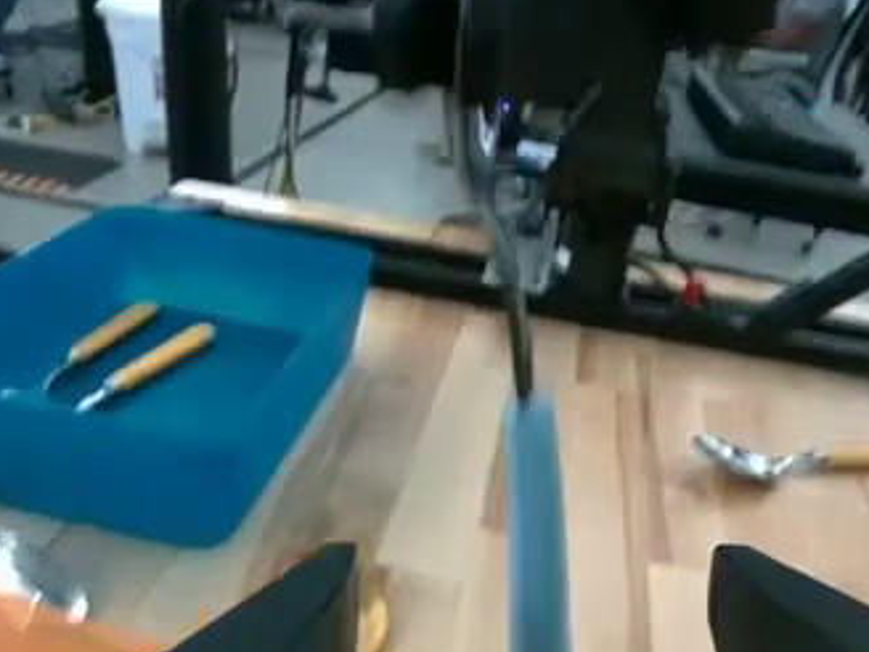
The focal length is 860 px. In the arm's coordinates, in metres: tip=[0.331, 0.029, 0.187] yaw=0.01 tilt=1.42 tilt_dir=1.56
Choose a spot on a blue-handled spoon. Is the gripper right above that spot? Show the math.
Blue-handled spoon: at (539, 595)
Going straight down, the gripper lands: below the image
Gap right in the image ≈ 0.004 m
Gap up in the image ≈ 0.016 m
Image right, in the arm's axes = (cos(yaw), sin(yaw)) = (cos(0.01), sin(0.01)) = (1.000, 0.010)
Image up, in the arm's axes = (-sin(yaw), cos(yaw)) = (-0.010, 1.000)
Move = gap right · image right + gap up · image up = 0.004 · (1.000, 0.010) + 0.016 · (-0.010, 1.000) = (0.004, 0.016) m
Goal = tip + move = (0.331, 0.029) + (0.004, 0.016) = (0.335, 0.045) m
Length of the move = √(0.004² + 0.016²) = 0.016 m
Lined up (within 0.02 m)? 0.016 < 0.02, so yes
